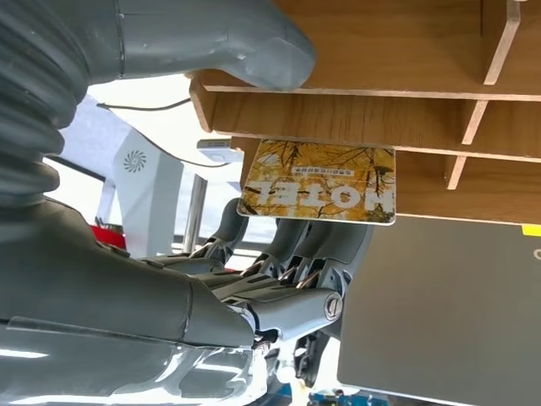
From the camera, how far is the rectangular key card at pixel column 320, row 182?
13.9cm
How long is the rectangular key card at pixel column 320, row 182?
5.7cm
